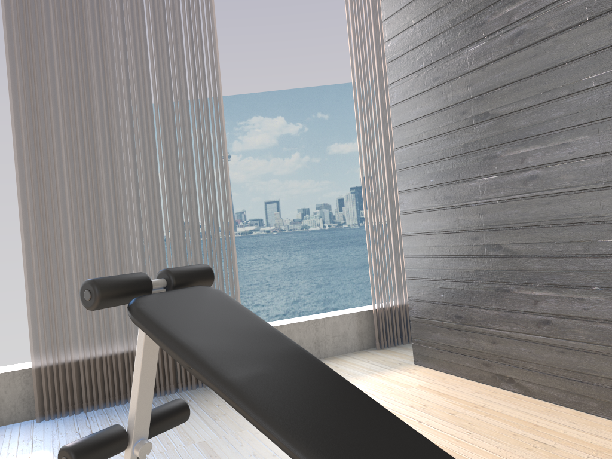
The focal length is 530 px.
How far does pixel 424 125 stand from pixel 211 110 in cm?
123

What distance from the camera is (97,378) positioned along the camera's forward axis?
9.07 ft

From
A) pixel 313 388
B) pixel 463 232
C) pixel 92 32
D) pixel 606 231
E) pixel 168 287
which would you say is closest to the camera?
pixel 313 388

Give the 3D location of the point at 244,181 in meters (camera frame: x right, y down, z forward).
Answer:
(-3.77, -2.93, 32.65)

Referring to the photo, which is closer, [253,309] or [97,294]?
[97,294]

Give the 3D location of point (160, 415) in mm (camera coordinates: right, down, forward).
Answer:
(-461, 589, 1678)

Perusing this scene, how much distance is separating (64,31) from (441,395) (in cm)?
265

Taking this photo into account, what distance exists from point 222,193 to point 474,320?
1.56m

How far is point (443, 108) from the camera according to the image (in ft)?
8.93

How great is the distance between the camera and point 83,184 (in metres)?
2.78

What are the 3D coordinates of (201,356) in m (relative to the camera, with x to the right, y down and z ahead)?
(-0.24, 0.30, 1.24)

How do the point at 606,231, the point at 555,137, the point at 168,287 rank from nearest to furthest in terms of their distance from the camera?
the point at 168,287 < the point at 606,231 < the point at 555,137

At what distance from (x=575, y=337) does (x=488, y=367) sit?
534 mm

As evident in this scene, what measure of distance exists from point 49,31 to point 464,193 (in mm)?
2294

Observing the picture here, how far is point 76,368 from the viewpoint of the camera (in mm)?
2729

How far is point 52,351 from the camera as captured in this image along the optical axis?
105 inches

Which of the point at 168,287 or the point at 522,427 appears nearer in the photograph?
the point at 168,287

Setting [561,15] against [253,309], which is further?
[253,309]

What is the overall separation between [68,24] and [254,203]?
2987 cm

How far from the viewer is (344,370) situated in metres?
3.11

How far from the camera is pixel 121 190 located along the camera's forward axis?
286 cm

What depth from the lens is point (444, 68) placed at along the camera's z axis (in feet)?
8.83

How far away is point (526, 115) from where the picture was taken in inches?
89.2
